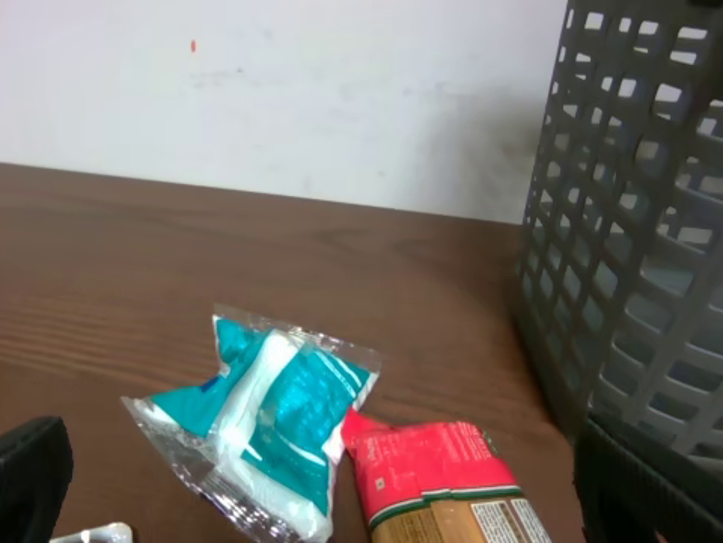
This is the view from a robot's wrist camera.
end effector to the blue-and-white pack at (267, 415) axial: 122 millimetres
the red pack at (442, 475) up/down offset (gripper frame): down 127 millimetres
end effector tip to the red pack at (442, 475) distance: 178 millimetres
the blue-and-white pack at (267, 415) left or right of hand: left
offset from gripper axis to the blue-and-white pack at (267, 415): left 17 millimetres / down 104 millimetres
